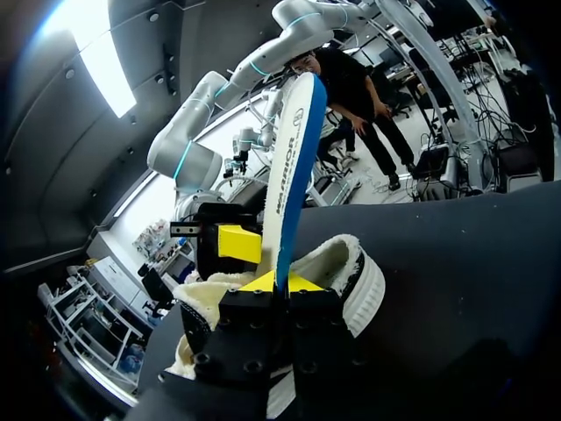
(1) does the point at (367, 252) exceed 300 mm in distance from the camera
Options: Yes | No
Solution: No
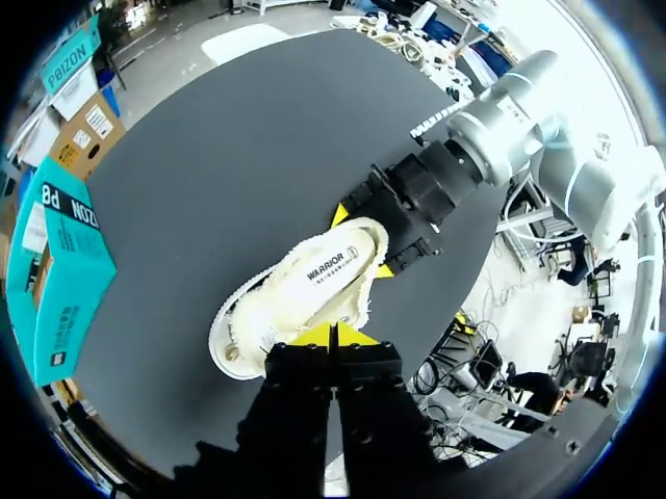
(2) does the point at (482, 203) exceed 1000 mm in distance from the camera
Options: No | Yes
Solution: No
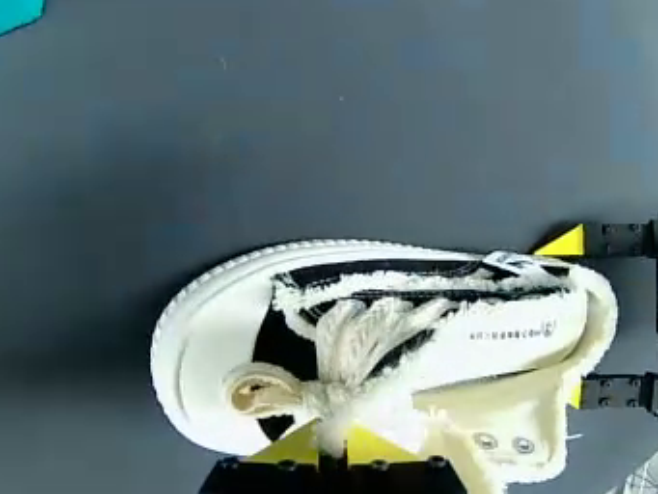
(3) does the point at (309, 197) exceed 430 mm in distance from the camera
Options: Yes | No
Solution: No
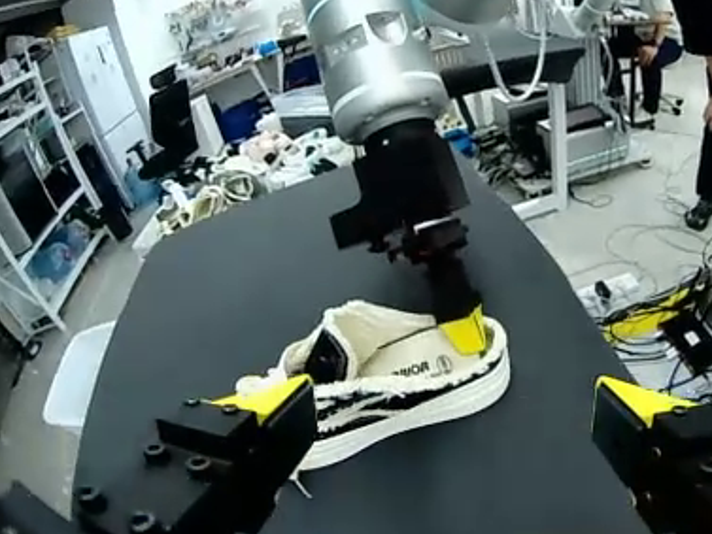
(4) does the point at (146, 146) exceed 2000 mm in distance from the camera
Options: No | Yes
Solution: Yes
